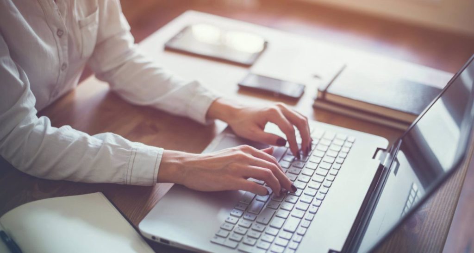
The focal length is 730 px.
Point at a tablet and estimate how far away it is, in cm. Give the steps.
Location: (218, 43)
Endpoints: (168, 41), (264, 49)
Size in pixels = √((264 - 168)² + (49 - 41)²) = 96 px
Physical size ≈ 18.7 cm
Depth = focal length · physical size / size in pixels = 730 · 18.7 / 96 = 142.2 cm
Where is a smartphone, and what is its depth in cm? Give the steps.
Location: (272, 86)
Endpoints: (240, 80), (303, 91)
Size in pixels = √((303 - 240)² + (91 - 80)²) = 64 px
Physical size ≈ 11.2 cm
Depth = focal length · physical size / size in pixels = 730 · 11.2 / 64 = 127.7 cm
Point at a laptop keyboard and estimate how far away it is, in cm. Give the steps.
Location: (289, 207)
Endpoints: (237, 249), (348, 137)
Size in pixels = √((348 - 237)² + (249 - 137)²) = 158 px
Physical size ≈ 21.7 cm
Depth = focal length · physical size / size in pixels = 730 · 21.7 / 158 = 100.3 cm
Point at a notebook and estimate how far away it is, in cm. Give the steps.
Location: (377, 95)
Endpoints: (317, 91), (434, 98)
Size in pixels = √((434 - 317)² + (98 - 91)²) = 117 px
Physical size ≈ 19.6 cm
Depth = focal length · physical size / size in pixels = 730 · 19.6 / 117 = 122.3 cm
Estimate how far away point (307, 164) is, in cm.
108.8
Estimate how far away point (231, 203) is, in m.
1.006
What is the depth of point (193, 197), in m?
1.011
